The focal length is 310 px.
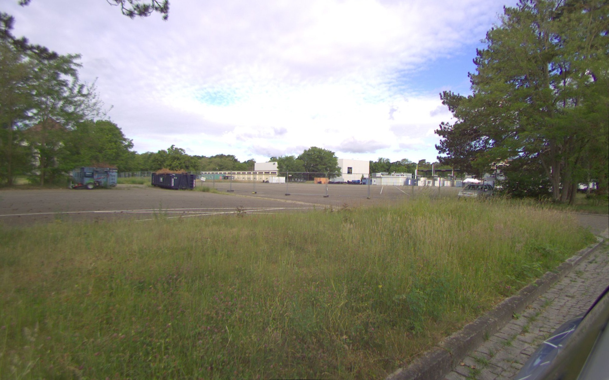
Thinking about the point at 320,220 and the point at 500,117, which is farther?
the point at 500,117

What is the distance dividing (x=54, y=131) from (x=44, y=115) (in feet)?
4.01

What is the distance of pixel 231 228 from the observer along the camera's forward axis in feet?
21.2

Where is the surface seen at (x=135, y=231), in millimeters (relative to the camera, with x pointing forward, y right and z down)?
(5812, -3042, 811)

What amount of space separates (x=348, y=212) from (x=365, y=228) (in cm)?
273

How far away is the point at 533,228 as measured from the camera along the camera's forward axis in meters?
6.77

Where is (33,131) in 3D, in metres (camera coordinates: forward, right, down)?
(21.99, -18.63, -3.70)

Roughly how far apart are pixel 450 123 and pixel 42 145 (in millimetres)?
33530

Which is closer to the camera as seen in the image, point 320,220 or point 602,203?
point 320,220

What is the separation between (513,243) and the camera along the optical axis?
18.8 ft

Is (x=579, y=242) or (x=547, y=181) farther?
(x=547, y=181)

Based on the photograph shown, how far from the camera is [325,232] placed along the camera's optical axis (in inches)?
260

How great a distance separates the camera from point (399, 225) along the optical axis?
6613 mm

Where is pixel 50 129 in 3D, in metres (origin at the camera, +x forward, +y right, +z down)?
(22.59, -17.95, -3.96)

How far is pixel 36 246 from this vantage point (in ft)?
15.1

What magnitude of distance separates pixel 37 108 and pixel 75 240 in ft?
75.1

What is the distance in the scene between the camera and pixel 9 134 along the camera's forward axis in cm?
2049

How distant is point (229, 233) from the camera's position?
19.6 feet

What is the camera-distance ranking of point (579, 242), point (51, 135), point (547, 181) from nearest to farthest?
1. point (579, 242)
2. point (51, 135)
3. point (547, 181)

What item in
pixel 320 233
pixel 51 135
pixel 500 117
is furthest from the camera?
pixel 500 117

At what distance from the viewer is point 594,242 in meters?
8.26

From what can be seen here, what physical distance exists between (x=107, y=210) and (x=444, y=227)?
394 inches

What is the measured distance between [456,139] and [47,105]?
3249 cm
